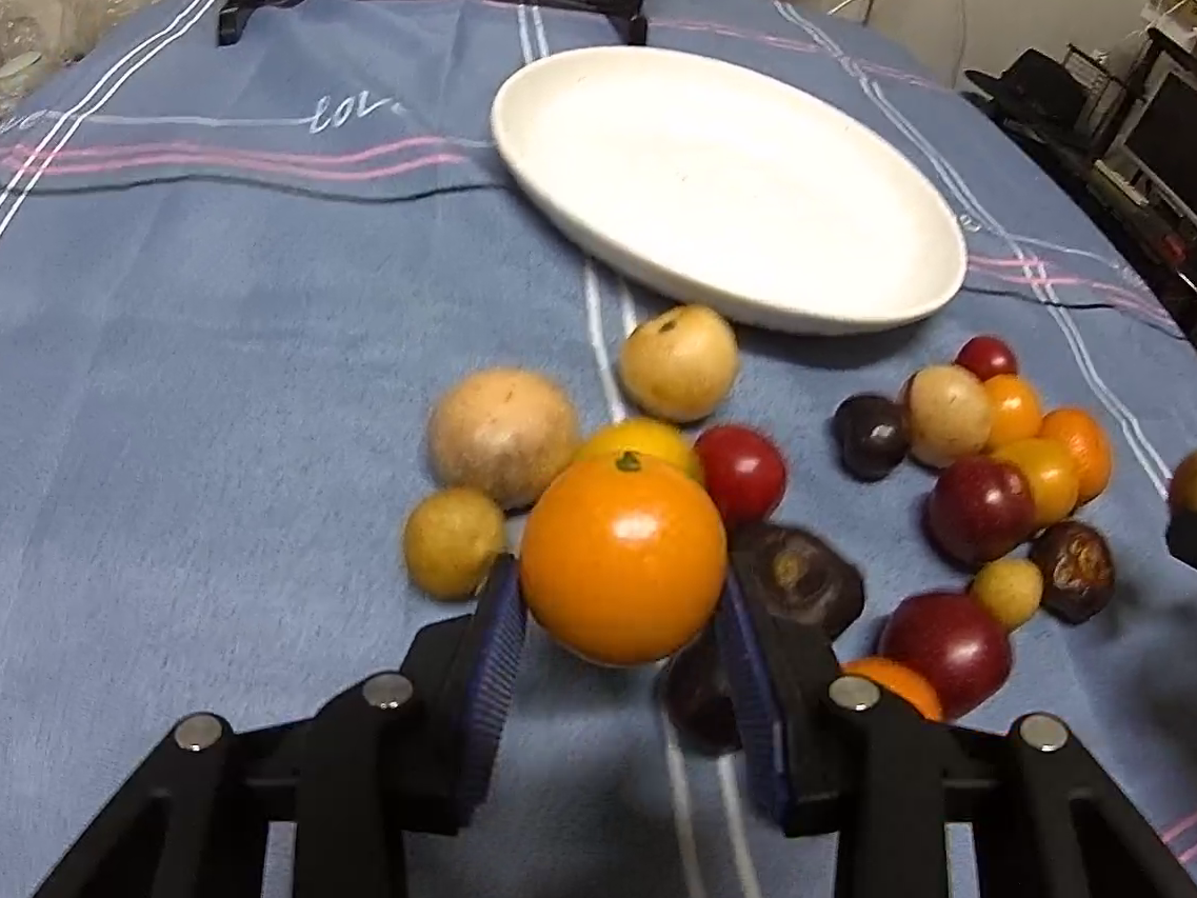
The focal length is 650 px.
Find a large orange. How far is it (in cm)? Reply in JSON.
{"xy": [620, 552], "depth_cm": 9.7}
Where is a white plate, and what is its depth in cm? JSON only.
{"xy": [702, 176], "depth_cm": 33.5}
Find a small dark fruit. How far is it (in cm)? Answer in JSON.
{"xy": [1077, 561], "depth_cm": 19.9}
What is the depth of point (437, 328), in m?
0.225
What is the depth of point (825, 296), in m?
0.289
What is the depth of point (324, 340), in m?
0.211
